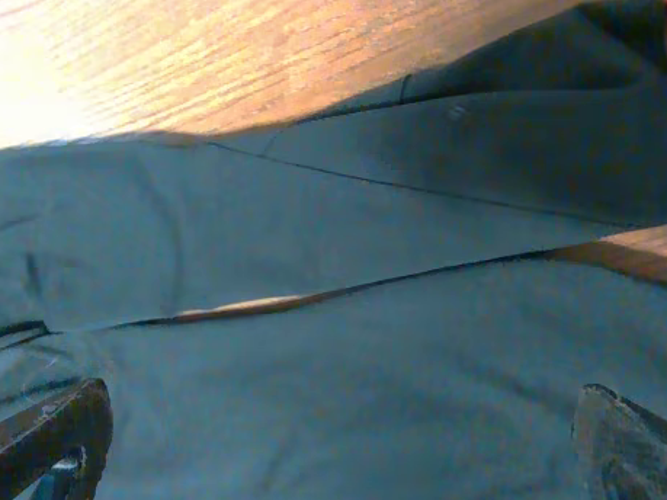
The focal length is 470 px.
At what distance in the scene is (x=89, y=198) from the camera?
0.953ft

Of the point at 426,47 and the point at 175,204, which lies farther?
the point at 175,204

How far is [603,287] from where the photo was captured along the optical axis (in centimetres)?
18.1

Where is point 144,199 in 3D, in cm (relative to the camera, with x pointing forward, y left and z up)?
(27.3, 10.9, 2.9)

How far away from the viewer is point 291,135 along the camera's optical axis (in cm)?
23.3

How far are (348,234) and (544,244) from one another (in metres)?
0.087

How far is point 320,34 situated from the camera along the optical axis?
236mm

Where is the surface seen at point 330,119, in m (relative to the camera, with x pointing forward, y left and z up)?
(0.224, 0.001, 0.062)

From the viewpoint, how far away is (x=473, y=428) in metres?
0.198

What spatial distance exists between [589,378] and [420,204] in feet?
0.321

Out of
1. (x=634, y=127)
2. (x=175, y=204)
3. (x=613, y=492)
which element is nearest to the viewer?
(x=613, y=492)

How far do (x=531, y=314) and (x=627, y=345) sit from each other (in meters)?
0.036

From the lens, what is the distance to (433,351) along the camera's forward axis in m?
0.206

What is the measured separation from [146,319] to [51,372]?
0.269 ft

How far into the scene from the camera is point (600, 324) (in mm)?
181

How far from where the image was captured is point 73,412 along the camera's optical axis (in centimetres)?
8.3

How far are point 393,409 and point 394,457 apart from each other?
21 mm

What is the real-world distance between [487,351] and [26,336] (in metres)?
0.281

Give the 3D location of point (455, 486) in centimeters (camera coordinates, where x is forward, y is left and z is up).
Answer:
(20.0, -5.2, -10.1)

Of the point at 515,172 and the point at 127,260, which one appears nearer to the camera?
the point at 515,172

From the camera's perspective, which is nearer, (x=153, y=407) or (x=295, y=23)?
(x=295, y=23)

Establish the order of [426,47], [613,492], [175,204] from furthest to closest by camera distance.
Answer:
[175,204]
[426,47]
[613,492]

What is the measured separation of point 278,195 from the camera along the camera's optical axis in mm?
239
